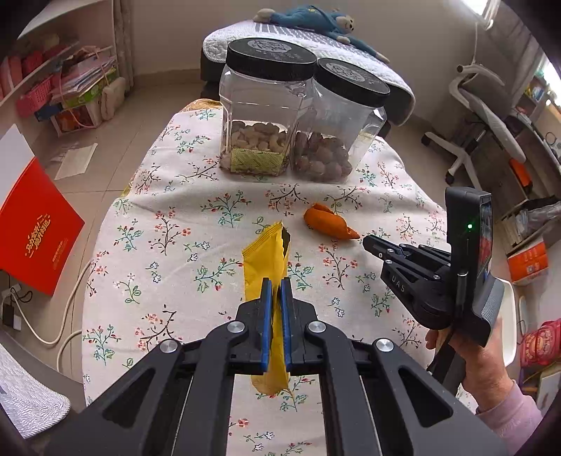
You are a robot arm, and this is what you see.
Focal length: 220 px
The spot at pixel x=383, y=179 or the spot at pixel x=174, y=256, farther from camera?
[A] the spot at pixel x=383, y=179
[B] the spot at pixel x=174, y=256
A
What distance is the spot at pixel x=226, y=359 from the camera at?
[A] 6.3 cm
[B] 10.5 cm
A
Are the camera and the spot at pixel x=227, y=261 separated by more than 16 cm?
[A] Yes
[B] No
A
whats closer to the camera the spot at pixel x=277, y=315 or the spot at pixel x=375, y=134
[A] the spot at pixel x=375, y=134
[B] the spot at pixel x=277, y=315
B
What distance separates the spot at pixel x=382, y=109 from the camera?
[A] 20.0 cm
[B] 35.2 cm
[C] 62.1 cm
[D] 109.4 cm
A
Could you work out the distance between the spot at pixel x=227, y=261 and the spot at pixel x=277, y=315?
[A] 25.5 cm
[B] 12.5 cm
[C] 107.1 cm
[D] 52.3 cm
B
